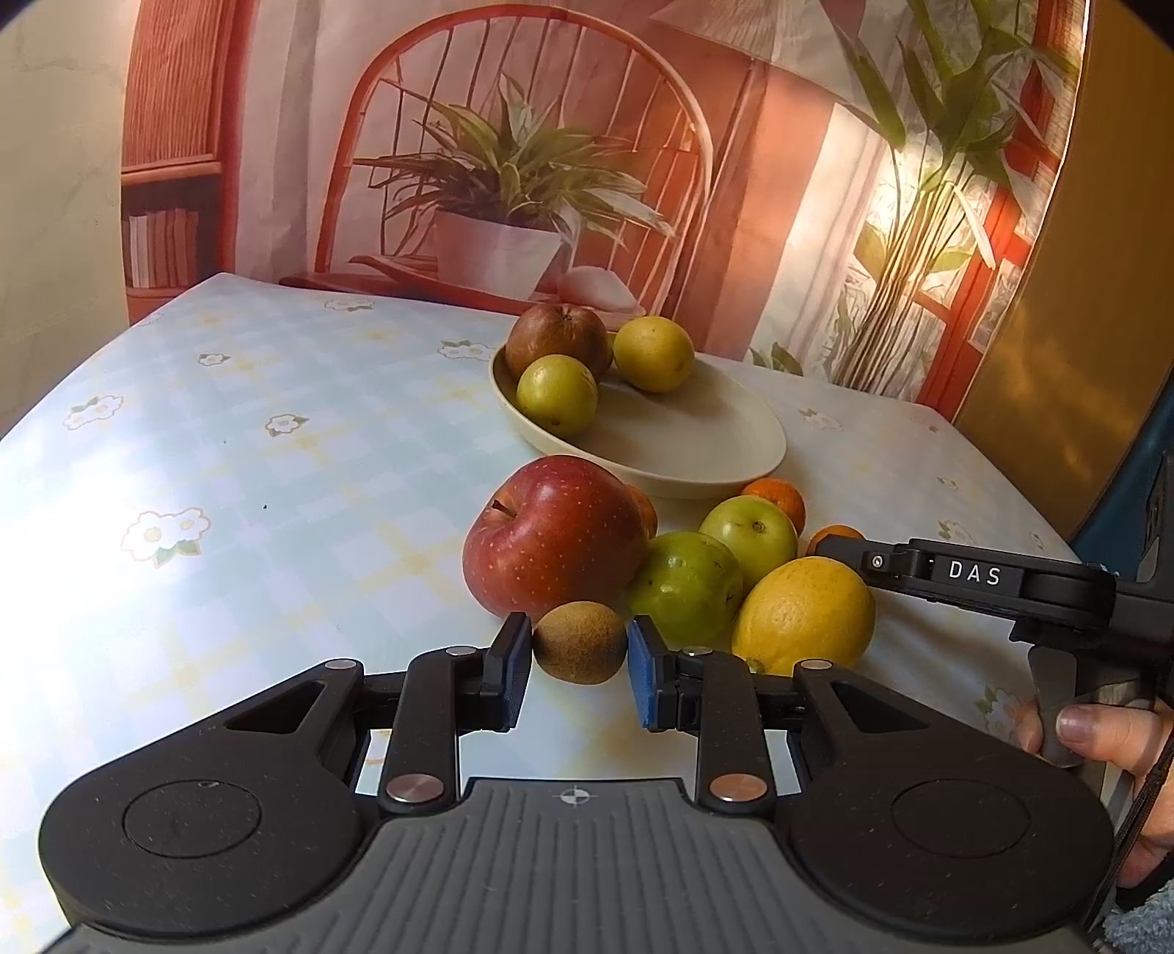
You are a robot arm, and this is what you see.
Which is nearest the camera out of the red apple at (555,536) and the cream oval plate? the red apple
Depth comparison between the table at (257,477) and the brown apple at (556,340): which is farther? the brown apple
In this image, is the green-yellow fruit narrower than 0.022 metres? no
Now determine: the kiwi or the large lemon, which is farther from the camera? the large lemon
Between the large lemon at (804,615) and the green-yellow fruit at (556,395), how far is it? 0.175 metres
